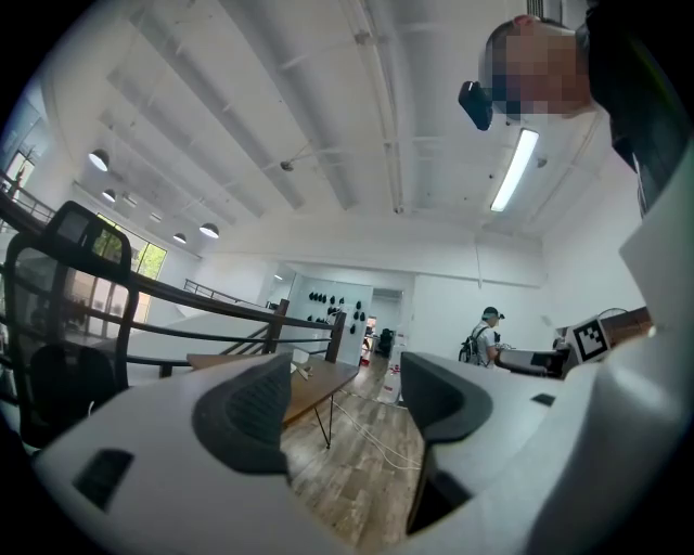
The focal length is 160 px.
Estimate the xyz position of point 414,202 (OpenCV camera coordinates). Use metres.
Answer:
(1.316, -1.397, 2.881)

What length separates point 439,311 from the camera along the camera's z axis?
2.329 m

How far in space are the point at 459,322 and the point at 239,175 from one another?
5.483m

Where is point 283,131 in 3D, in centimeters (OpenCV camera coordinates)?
(-107.1, -241.2, 213.0)

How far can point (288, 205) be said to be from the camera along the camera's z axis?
13.421ft

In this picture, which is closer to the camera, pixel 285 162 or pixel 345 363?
pixel 285 162

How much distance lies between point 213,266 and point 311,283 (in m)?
3.741

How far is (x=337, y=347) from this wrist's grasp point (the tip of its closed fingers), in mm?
2892

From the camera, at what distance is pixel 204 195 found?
385.8cm

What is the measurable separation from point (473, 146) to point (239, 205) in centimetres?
564.6

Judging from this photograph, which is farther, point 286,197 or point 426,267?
point 286,197

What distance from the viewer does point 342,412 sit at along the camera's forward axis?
1.630 m

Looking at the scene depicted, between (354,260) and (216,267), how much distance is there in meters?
5.053

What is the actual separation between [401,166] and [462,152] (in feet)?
2.997

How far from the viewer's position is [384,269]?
9.435 feet

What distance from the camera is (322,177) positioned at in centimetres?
272.9

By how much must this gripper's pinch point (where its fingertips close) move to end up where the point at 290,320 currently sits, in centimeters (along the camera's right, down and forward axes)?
(-56.7, 40.4, 141.1)

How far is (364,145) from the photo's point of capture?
2.124 m

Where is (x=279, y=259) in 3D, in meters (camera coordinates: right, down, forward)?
(-1.652, -0.351, 3.798)

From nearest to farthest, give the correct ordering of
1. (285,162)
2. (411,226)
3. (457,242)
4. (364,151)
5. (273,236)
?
1. (285,162)
2. (364,151)
3. (457,242)
4. (411,226)
5. (273,236)

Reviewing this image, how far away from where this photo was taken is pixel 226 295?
4106mm

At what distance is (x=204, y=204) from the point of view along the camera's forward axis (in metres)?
3.904

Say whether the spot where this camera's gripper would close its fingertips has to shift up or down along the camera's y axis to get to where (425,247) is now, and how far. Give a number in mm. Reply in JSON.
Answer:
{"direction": "up", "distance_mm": 526}

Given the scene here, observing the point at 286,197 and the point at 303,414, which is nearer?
the point at 303,414

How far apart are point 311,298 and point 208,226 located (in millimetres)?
3635

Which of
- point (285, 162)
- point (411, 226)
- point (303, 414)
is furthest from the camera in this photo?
point (411, 226)

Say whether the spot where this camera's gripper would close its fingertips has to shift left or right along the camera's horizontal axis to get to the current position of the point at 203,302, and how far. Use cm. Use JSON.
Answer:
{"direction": "left", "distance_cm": 84.5}
